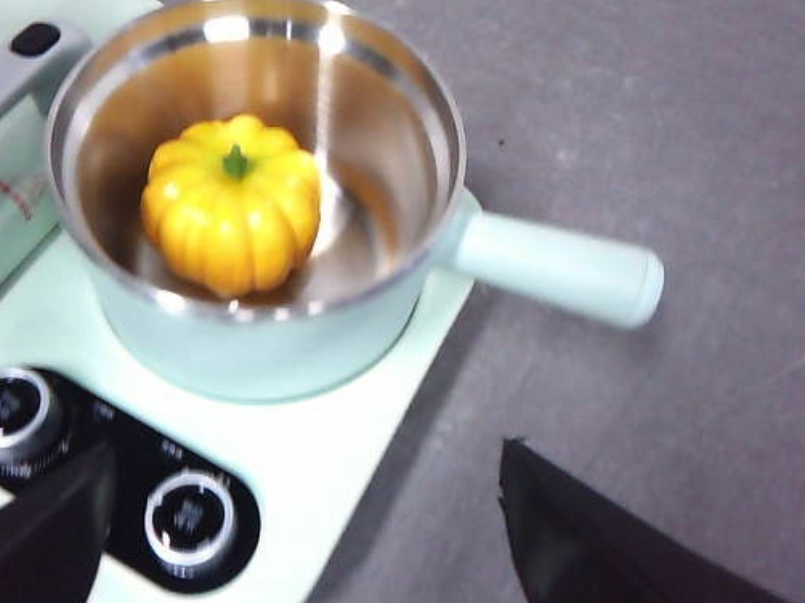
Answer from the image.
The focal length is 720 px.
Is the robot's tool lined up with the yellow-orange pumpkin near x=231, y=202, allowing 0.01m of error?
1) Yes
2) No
2)

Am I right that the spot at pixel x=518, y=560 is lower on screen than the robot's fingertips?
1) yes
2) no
1)

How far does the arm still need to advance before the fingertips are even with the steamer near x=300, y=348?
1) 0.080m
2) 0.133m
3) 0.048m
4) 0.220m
2)

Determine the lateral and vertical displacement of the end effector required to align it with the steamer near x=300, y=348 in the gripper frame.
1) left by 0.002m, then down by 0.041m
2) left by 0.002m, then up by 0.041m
1)

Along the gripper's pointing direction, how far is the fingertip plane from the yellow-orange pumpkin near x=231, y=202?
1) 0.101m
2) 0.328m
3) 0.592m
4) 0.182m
4)

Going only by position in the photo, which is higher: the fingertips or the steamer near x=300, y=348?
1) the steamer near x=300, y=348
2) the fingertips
1)

